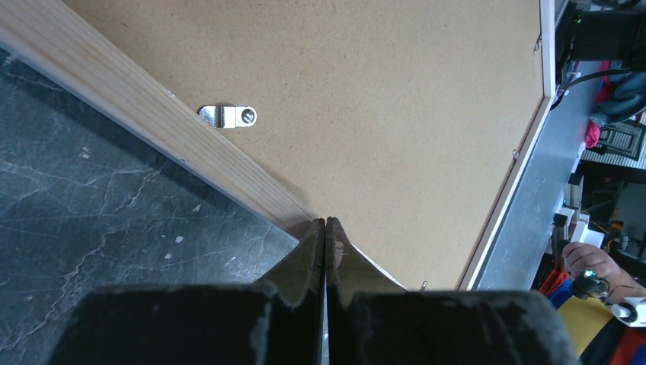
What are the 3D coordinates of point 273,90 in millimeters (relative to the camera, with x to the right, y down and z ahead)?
(-22, -37, 132)

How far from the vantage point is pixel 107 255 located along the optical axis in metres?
0.111

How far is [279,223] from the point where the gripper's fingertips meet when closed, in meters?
0.023

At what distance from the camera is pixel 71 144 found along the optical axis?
9.7 cm

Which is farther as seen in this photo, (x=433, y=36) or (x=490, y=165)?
(x=490, y=165)

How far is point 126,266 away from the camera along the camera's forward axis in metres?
0.116

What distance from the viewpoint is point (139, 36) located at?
0.311ft

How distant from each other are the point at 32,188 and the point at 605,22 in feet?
1.886

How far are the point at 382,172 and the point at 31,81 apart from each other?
0.529 ft

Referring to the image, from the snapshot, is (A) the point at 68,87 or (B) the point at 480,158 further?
(B) the point at 480,158

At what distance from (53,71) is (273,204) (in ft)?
0.256

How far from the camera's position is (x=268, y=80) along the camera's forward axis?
12.9 centimetres

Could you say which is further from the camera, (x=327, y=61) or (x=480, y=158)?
(x=480, y=158)

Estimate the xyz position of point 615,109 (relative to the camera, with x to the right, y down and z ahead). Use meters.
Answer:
(0.670, -0.174, 0.761)

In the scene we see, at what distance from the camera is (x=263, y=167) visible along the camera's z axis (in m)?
0.139

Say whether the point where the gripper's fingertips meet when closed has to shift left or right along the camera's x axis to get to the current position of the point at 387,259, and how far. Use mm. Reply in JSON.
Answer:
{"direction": "right", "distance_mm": 44}

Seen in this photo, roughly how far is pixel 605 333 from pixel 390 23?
40.44 inches

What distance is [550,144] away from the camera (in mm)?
555

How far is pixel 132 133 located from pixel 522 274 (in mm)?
751

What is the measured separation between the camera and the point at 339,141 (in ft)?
0.549

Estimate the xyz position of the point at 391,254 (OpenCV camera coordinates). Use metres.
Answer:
(0.045, 0.051, 0.235)

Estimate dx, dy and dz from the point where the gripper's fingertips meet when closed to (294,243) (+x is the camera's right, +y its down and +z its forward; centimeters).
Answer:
(-1.6, 1.3, 2.5)

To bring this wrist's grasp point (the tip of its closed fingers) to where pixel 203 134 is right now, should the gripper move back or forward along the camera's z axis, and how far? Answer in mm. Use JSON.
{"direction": "back", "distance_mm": 43}

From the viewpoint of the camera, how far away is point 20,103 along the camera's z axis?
8.7 centimetres

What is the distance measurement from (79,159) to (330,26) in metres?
0.108

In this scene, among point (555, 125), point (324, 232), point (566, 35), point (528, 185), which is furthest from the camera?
point (555, 125)

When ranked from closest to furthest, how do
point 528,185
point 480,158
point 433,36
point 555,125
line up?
point 433,36, point 480,158, point 528,185, point 555,125
